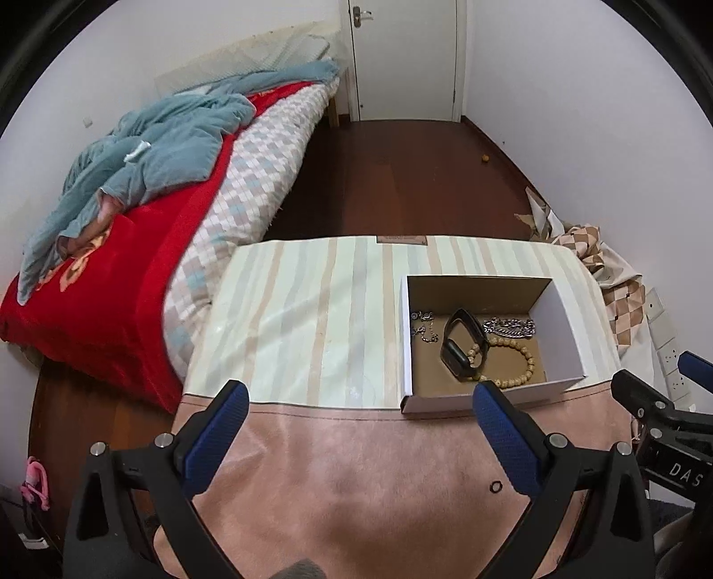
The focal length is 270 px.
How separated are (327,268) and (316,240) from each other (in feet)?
0.207

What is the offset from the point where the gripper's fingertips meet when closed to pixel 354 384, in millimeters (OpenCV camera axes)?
(-4, 50, 143)

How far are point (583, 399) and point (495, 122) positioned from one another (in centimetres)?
180.6

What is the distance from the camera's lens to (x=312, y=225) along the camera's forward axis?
111.8cm

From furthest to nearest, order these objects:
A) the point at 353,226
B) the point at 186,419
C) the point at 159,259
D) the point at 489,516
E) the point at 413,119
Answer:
1. the point at 413,119
2. the point at 353,226
3. the point at 159,259
4. the point at 186,419
5. the point at 489,516

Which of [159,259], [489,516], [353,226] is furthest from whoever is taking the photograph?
[353,226]

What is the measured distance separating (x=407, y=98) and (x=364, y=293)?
2153 millimetres

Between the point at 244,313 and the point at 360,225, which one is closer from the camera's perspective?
the point at 244,313

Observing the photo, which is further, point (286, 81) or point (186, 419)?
point (286, 81)

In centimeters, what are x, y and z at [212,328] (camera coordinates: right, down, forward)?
(-19.1, 3.5, 31.9)

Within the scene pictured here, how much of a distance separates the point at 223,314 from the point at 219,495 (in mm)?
228

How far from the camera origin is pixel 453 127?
5.817ft

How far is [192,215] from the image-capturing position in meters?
0.400

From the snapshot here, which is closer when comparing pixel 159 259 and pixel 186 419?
pixel 186 419

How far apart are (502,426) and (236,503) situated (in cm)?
26.4

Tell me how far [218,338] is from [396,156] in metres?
1.516

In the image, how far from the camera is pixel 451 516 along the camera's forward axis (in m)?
0.186

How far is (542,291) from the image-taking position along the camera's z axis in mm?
264

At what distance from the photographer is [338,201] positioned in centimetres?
120.5

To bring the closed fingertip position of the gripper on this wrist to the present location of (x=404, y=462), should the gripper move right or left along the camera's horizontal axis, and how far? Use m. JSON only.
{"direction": "right", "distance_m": 0.043}

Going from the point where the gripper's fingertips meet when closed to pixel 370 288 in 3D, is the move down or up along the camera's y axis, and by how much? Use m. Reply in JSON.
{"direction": "up", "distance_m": 0.052}

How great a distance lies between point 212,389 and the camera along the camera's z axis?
0.891 ft

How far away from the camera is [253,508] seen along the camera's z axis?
0.645 ft

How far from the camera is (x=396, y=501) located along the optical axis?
202 mm

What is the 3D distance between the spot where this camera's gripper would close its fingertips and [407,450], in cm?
15.3

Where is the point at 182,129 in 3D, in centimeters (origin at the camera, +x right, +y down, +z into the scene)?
(-46.3, -45.4, 49.5)

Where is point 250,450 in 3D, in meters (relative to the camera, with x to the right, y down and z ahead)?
(-0.111, 0.151, 0.233)
